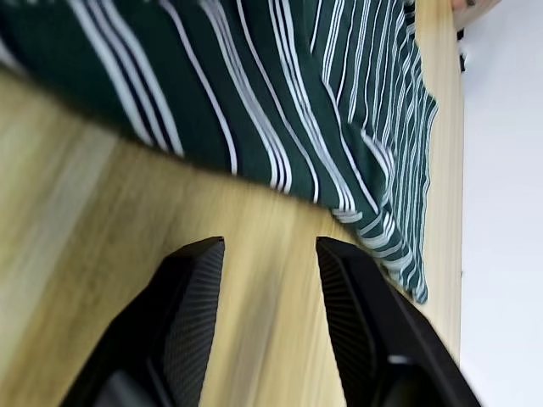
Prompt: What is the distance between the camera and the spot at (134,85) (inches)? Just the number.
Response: 3.1

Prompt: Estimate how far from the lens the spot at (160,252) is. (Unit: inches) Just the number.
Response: 3.6

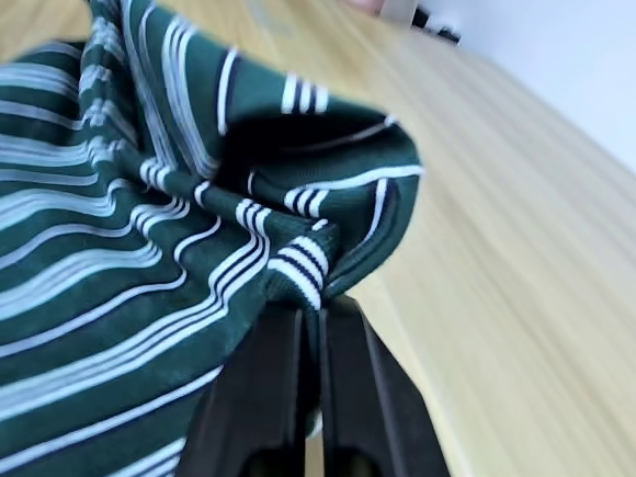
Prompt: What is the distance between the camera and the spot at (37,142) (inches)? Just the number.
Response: 6.8

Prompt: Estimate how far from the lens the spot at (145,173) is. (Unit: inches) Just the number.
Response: 6.4

